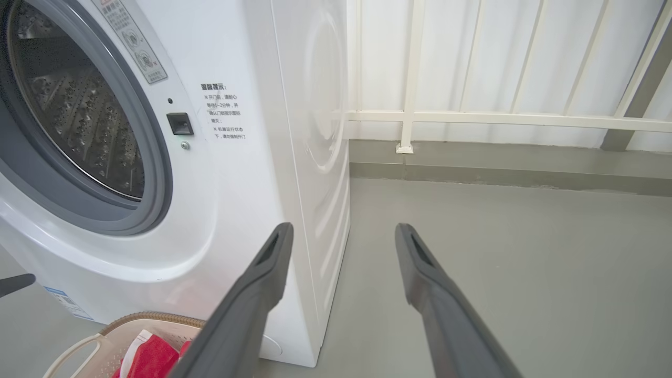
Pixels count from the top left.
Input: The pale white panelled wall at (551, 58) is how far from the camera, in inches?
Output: About 37.3 inches.
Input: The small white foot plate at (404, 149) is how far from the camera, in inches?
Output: About 45.5 inches.
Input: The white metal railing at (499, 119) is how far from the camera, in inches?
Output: About 41.7 inches.
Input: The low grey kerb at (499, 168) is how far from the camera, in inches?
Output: About 40.7 inches.
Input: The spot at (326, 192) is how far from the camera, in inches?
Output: About 19.0 inches.
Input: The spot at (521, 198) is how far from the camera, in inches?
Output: About 38.4 inches.
